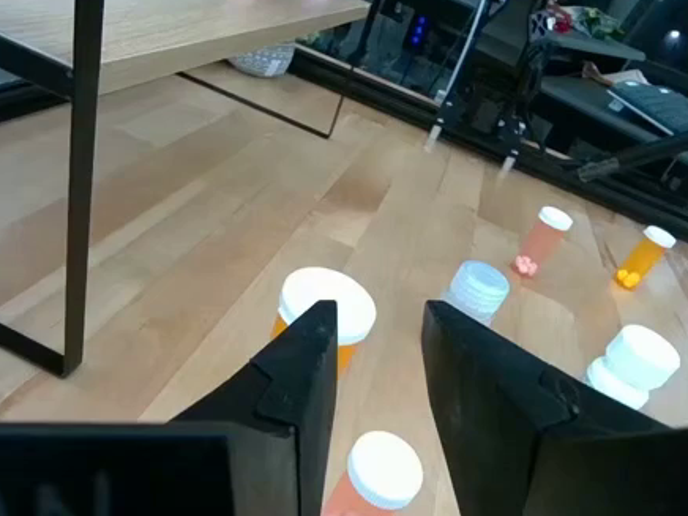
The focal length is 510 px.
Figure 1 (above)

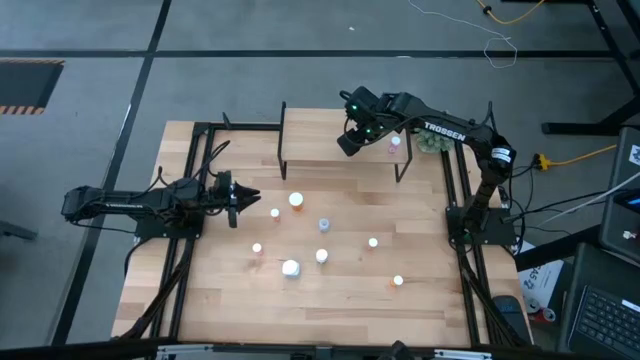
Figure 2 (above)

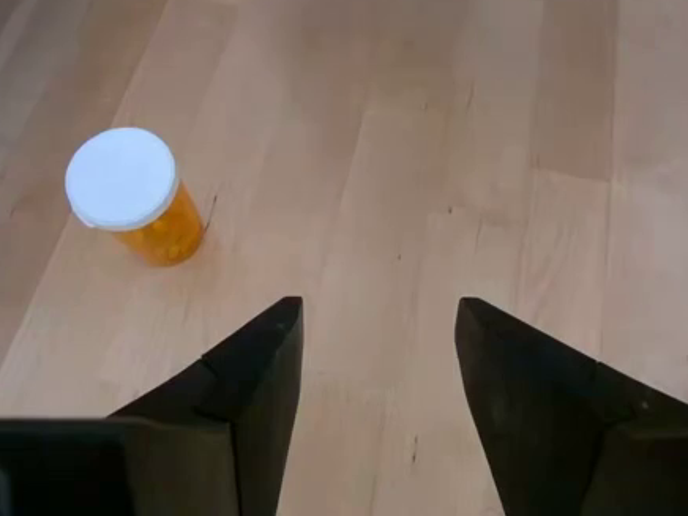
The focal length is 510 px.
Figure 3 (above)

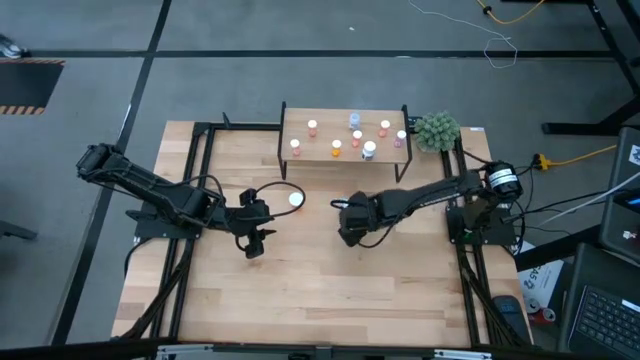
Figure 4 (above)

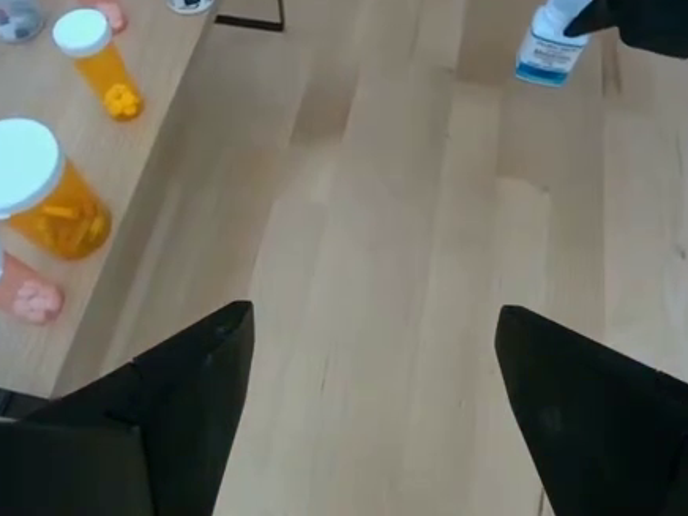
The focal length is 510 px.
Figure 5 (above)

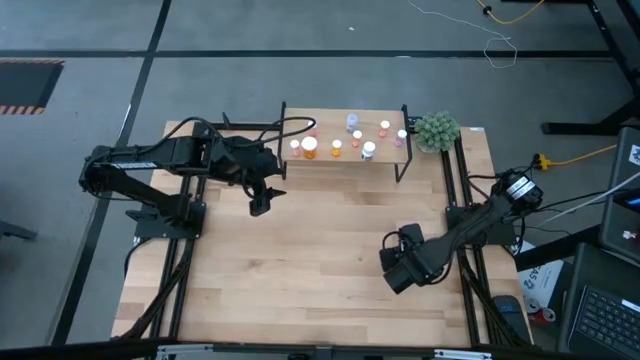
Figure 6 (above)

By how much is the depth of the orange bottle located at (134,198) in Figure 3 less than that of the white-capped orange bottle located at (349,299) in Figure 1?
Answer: 1.5 in
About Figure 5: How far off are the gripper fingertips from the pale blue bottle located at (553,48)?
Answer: 16.4 in
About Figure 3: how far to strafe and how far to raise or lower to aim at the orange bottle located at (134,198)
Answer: 3.6 in left and 0.0 in up
